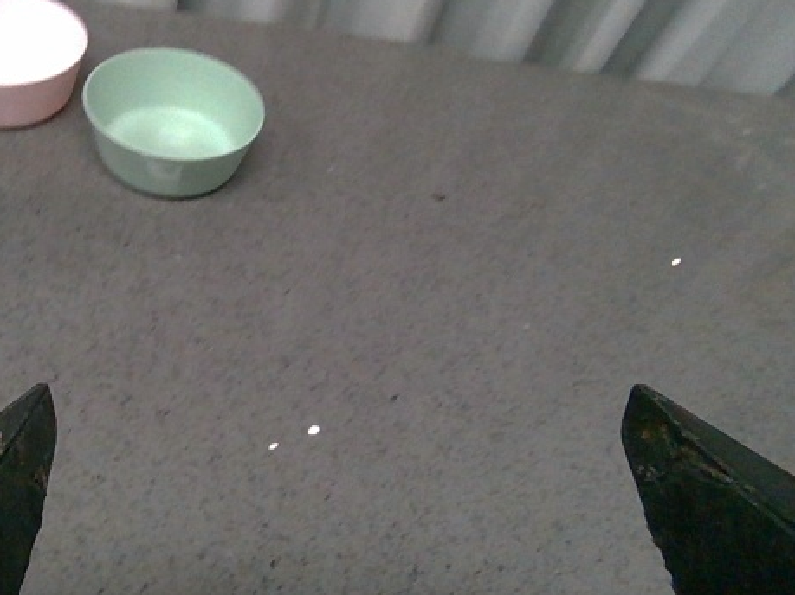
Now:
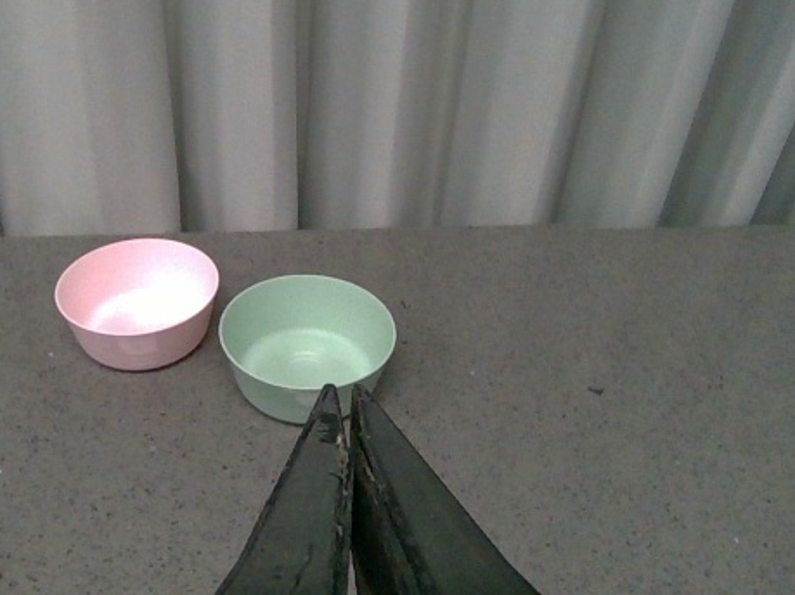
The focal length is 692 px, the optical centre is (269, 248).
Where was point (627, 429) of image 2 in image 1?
[459, 232]
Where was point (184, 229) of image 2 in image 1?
out of view
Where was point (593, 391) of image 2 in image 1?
[436, 197]
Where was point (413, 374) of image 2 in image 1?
[274, 163]
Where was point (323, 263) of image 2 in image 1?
[198, 48]
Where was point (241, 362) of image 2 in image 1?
[103, 128]
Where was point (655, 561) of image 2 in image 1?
[459, 337]
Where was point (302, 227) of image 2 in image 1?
[181, 9]
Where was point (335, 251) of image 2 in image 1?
[212, 38]
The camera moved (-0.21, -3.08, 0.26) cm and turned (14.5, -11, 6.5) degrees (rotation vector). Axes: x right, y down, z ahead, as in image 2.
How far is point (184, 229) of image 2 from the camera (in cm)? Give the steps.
In image 1: out of view, so can't triangulate
Estimated depth ≈ 70.8 cm
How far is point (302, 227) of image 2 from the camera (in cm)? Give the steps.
In image 1: (181, 9)
Lens distortion: small
With the camera's turn undone = (181, 9) rotated by (-14.5, 11, -6.5) degrees = (301, 197)
Parallax in y = 197 - 227 = -30 px
Pixels from centre = 197 - 248 = -51 px
Depth = (focal length · move down - pixels from centre · move ahead) / parallax = (692 · (-3.08) - (-51) · 0.26) / (-30) = (-2131.36 - (-13.26)) / (-30) = -2118.1 / (-30) = 70.6 cm
